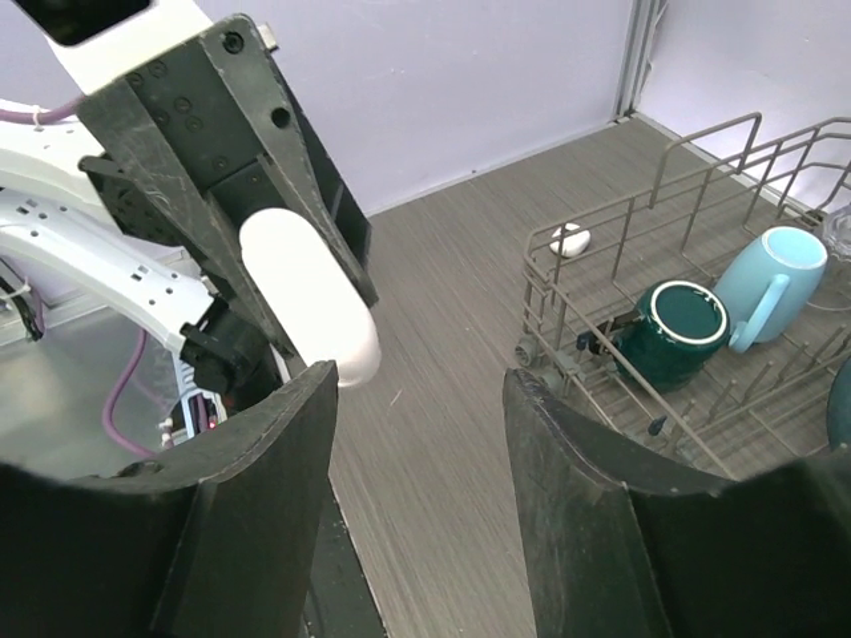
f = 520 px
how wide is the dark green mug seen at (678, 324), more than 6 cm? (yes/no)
yes
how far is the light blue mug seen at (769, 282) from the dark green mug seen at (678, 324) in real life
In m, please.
Roughly 0.113 m in a straight line.
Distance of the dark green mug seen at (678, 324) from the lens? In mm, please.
About 467 mm.
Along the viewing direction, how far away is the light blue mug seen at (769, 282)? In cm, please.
Estimated at 49.5 cm.
